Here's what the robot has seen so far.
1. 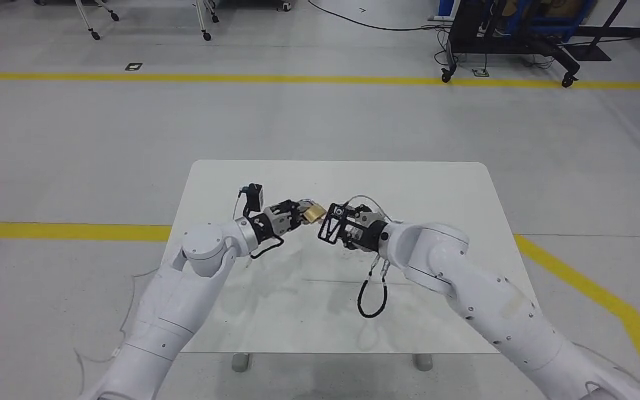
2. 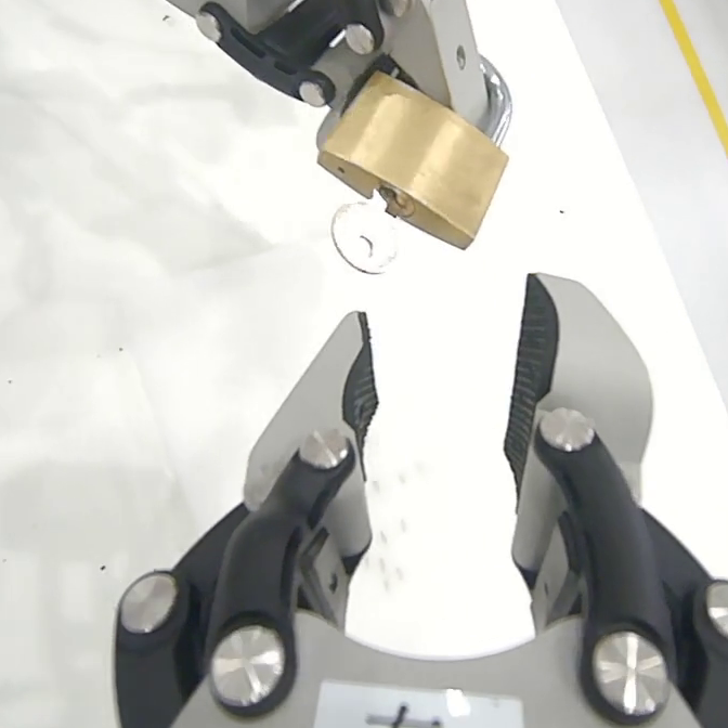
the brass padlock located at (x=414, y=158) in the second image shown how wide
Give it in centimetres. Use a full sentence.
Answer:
The breadth of the brass padlock located at (x=414, y=158) in the second image shown is about 3.0 cm.
